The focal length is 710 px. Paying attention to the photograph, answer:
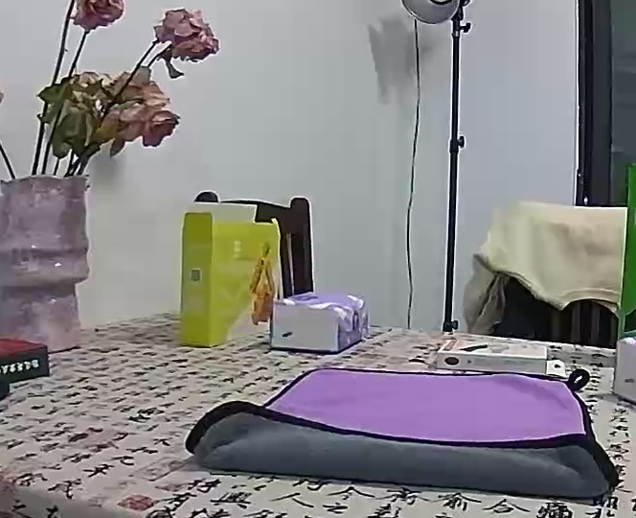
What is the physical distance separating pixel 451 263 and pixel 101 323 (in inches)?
52.80

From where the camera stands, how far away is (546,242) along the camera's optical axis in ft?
5.771

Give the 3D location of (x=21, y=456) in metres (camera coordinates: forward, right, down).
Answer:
(0.503, -0.233, 0.142)

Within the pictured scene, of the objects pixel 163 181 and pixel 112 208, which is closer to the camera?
pixel 112 208

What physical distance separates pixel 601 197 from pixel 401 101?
767mm

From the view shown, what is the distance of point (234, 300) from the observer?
1026 mm

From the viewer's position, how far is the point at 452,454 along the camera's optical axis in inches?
17.95

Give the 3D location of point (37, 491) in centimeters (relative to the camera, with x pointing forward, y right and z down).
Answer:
(43.9, -19.4, 14.9)

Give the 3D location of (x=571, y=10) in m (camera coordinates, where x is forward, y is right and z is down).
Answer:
(2.282, 0.850, -0.906)

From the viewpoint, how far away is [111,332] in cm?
111.9

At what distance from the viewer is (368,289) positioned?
2150 millimetres

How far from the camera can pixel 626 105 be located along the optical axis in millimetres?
2333

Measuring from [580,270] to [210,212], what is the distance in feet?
3.630

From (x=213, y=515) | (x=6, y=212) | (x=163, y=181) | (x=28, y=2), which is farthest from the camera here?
(x=163, y=181)

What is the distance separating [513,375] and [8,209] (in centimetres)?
70.2

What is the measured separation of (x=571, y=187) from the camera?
2.288 meters

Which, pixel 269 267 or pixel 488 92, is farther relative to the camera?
pixel 488 92

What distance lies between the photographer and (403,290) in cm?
234.4

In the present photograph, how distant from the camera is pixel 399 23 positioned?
2.378m

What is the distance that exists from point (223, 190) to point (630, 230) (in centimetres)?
90.3

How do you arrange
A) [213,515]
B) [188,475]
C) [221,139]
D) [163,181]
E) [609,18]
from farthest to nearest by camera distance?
[609,18] > [221,139] > [163,181] > [188,475] > [213,515]

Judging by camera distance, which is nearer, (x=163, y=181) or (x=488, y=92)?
(x=163, y=181)

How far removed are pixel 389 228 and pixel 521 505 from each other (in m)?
1.929
